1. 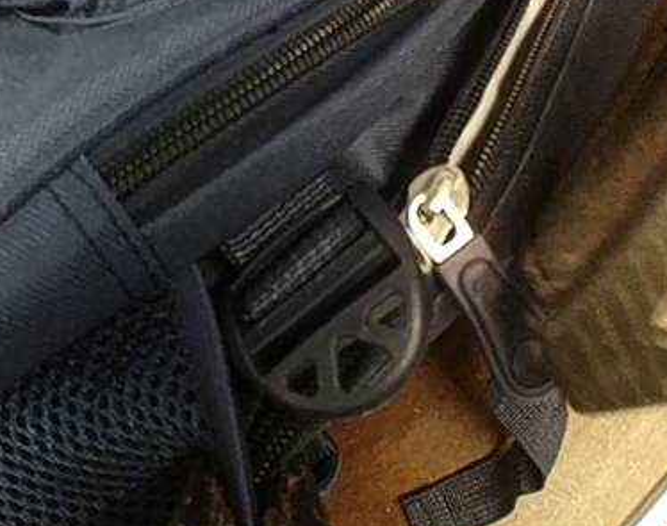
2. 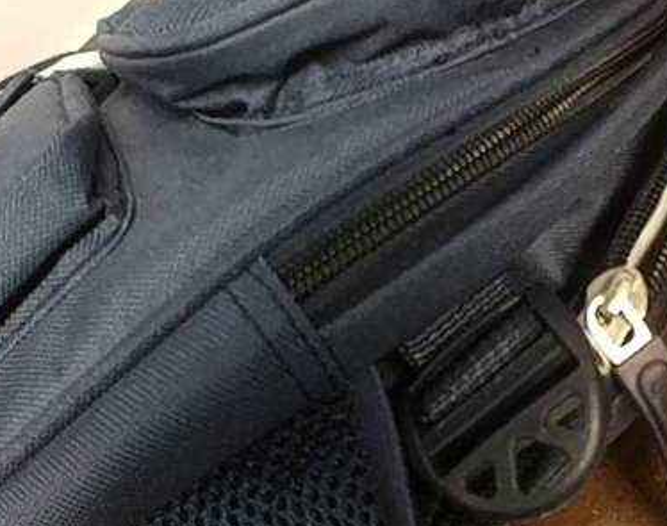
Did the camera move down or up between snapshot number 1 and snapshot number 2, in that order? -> up
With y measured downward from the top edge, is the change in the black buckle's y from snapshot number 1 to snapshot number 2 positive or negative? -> positive
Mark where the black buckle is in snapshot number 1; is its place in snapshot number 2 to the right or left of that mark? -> right
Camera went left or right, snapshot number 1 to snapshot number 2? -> left
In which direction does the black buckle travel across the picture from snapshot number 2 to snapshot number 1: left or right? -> left
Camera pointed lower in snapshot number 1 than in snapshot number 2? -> yes
